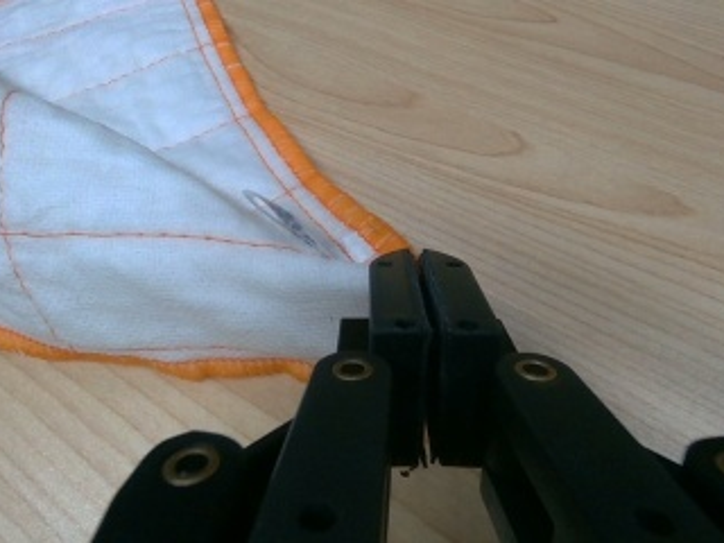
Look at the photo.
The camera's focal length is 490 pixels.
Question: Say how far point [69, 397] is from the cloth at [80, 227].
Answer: About 47mm.

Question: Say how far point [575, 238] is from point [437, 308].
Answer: About 77mm.

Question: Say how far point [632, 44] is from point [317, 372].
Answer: About 176mm.

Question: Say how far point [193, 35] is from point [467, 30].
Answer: About 110mm.

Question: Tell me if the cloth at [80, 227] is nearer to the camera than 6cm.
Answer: Nope.

